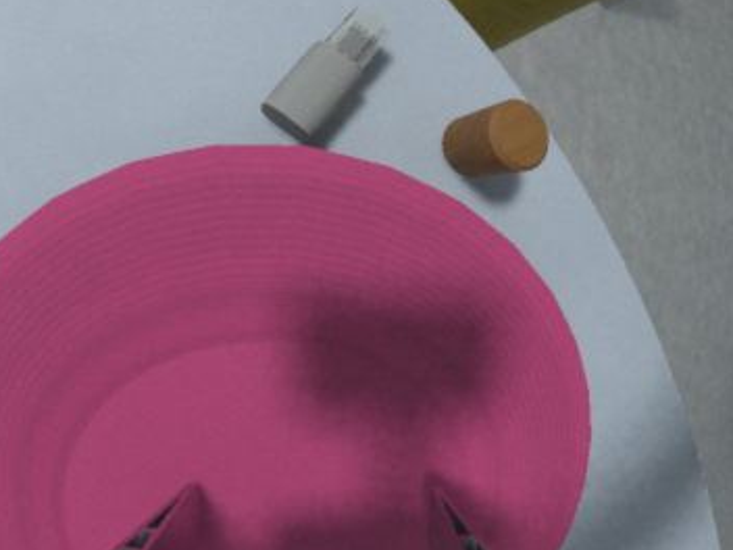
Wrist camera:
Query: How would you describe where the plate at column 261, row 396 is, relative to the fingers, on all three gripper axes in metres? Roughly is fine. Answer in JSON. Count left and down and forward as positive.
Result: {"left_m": 0.01, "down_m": -0.03, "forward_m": 0.00}
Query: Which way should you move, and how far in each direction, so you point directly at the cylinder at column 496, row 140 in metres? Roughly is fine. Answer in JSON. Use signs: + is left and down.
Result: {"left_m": -0.04, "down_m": -0.10}
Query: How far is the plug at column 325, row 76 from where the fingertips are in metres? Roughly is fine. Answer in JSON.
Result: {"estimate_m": 0.11}
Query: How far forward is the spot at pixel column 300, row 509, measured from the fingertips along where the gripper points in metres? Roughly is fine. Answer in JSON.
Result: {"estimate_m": 0.01}
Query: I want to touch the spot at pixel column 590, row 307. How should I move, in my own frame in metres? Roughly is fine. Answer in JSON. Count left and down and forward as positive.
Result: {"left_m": -0.10, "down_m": -0.06, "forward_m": 0.03}
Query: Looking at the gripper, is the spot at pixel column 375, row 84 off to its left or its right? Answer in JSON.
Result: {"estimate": "right"}
